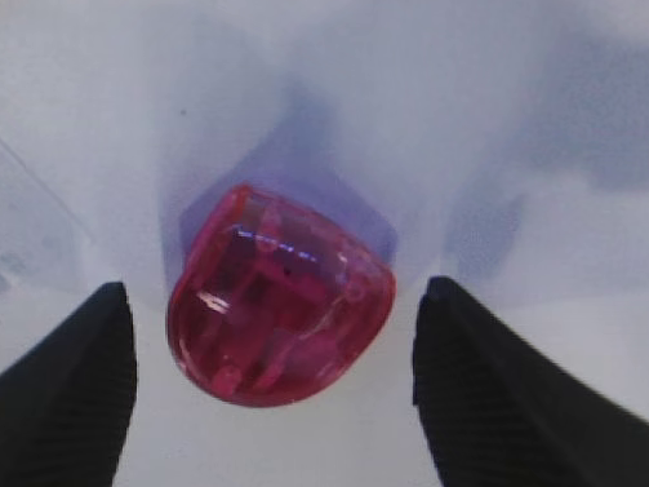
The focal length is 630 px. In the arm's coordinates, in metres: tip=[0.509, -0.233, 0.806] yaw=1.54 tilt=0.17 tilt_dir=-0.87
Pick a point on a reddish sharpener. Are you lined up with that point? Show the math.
Reddish sharpener: at (280, 300)
Spot straight below the gripper: (269, 298)
Offset right in the image ≈ 0.002 m
Offset up in the image ≈ 0.002 m
Image right, in the arm's axes = (cos(yaw), sin(yaw)) = (cos(1.54), sin(1.54)) = (0.031, 1.000)
Image up, in the arm's axes = (-sin(yaw), cos(yaw)) = (-1.000, 0.031)
Move = offset right × image right + offset up × image up = 0.002 × (0.031, 1.000) + 0.002 × (-1.000, 0.031) = (-0.002, 0.002) m
Target = tip + move = (0.509, -0.233) + (-0.002, 0.002) = (0.507, -0.231) m
Length of the move = √((-0.002)² + 0.002²) = 0.003 m
Lined up (within 0.02 m)? 0.003 < 0.02, so yes
